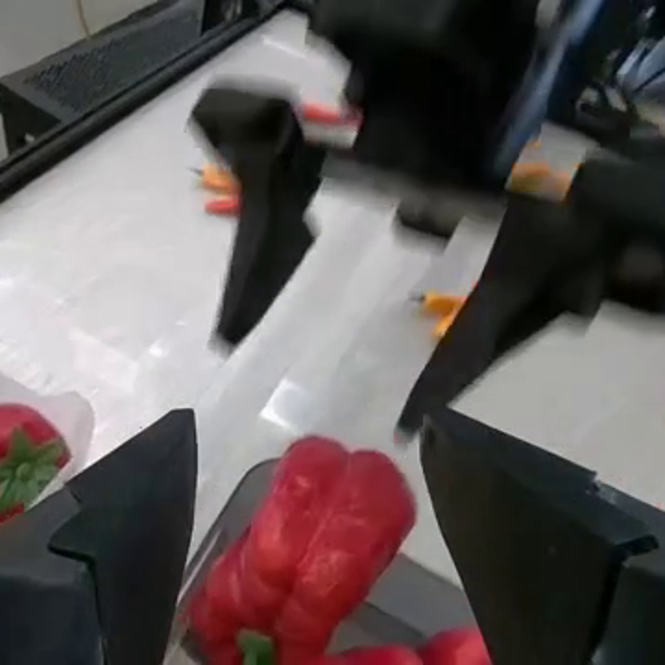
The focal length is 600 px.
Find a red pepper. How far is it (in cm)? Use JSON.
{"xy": [289, 582], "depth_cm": 23.4}
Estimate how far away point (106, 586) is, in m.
0.061
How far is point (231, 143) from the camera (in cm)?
22.4
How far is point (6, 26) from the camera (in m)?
2.271
